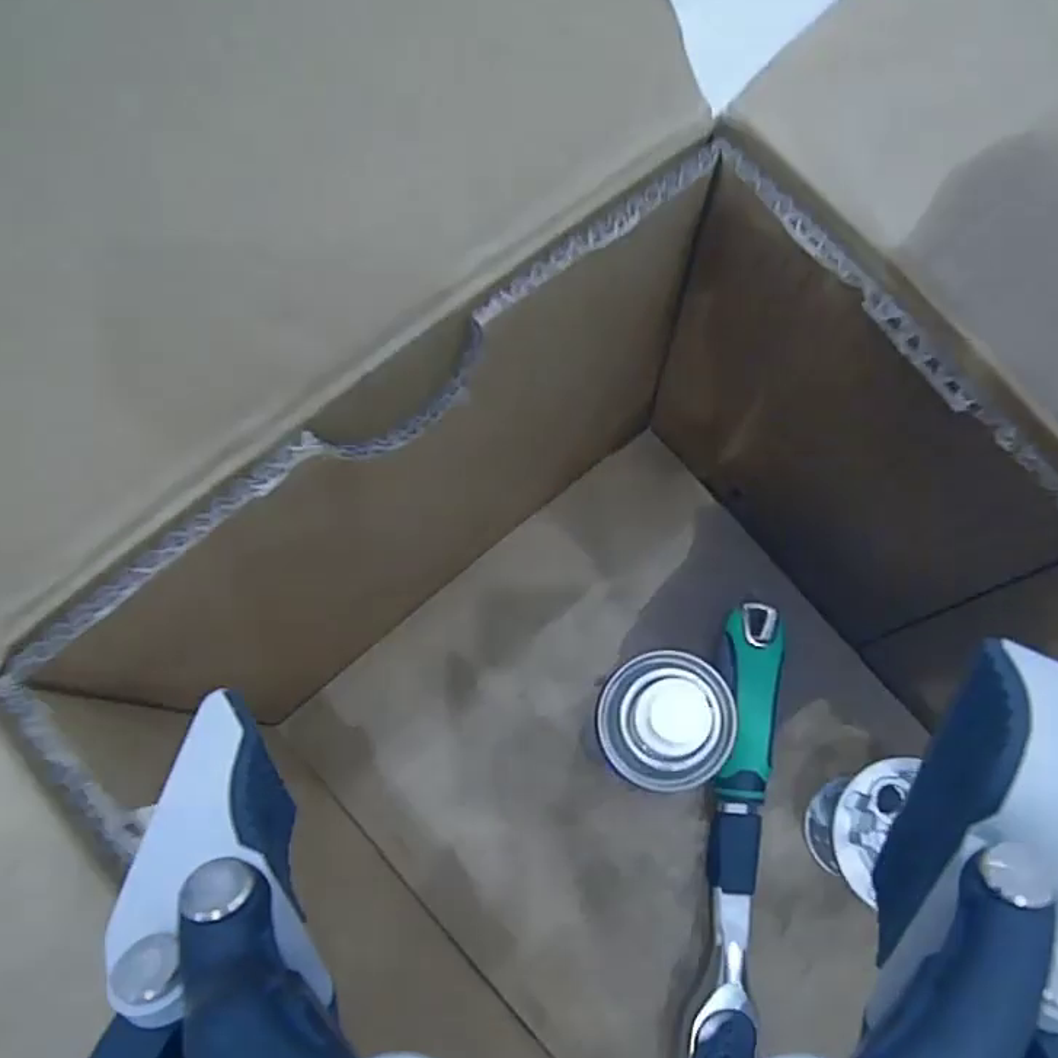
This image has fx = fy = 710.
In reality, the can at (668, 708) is six centimetres wide.
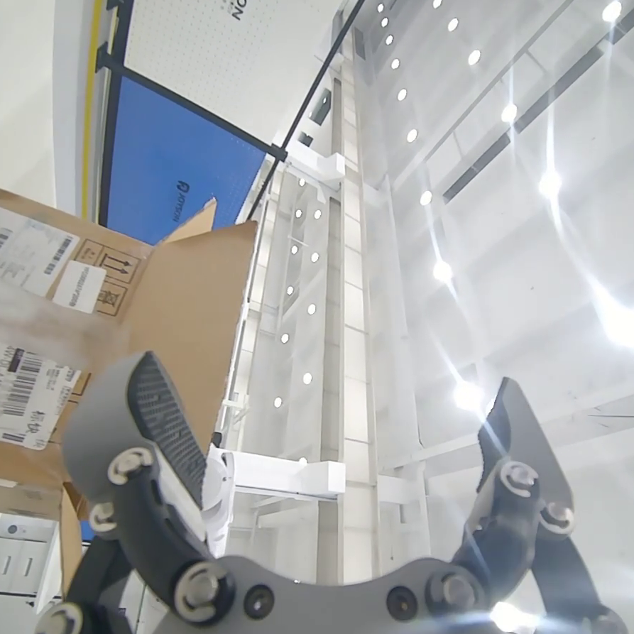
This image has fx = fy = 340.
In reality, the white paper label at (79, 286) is three centimetres wide.
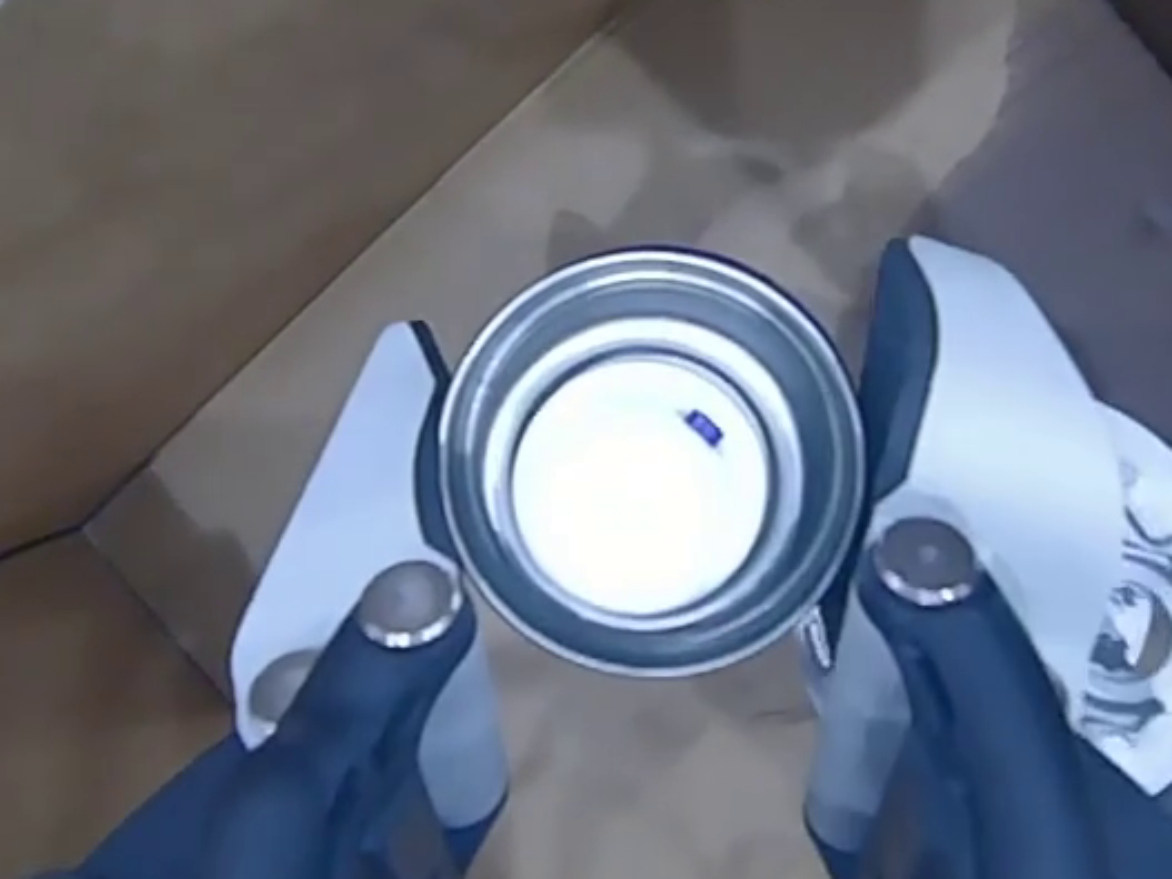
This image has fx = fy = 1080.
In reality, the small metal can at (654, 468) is four centimetres wide.
